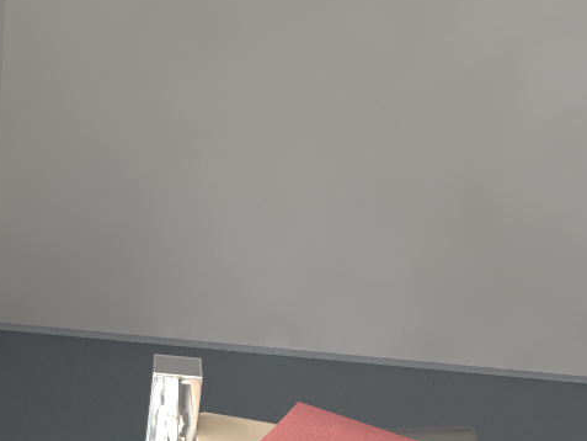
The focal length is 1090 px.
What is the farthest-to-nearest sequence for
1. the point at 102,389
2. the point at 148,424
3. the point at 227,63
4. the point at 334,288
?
the point at 334,288 → the point at 227,63 → the point at 102,389 → the point at 148,424

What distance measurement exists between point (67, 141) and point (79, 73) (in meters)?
0.35

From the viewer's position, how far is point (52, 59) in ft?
17.9

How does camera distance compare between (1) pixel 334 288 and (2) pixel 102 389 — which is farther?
(1) pixel 334 288

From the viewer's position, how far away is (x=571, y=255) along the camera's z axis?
604 centimetres

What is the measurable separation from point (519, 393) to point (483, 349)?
0.34 meters

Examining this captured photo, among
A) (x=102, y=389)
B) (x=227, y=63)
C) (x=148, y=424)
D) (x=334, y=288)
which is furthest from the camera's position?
(x=334, y=288)

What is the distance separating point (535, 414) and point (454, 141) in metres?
1.48

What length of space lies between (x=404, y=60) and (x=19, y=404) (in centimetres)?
257

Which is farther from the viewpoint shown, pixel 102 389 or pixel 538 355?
pixel 538 355

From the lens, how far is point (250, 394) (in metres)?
5.40

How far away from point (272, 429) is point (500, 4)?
4.48 m

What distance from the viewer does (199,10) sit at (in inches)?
215

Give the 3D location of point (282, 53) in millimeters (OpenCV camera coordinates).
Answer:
(-58, -845, 5573)

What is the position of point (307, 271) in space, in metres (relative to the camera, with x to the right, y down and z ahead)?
(0.07, 0.28, 5.89)

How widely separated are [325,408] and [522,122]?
6.00 ft

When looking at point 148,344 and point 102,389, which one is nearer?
point 102,389

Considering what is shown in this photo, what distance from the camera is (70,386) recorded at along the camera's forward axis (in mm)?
5194

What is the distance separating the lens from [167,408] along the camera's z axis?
158 centimetres

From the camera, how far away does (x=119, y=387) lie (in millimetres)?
5262

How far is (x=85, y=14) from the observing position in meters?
5.41

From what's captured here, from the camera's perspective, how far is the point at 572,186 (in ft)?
19.5

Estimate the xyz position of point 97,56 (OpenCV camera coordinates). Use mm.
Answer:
(-983, -823, 5469)
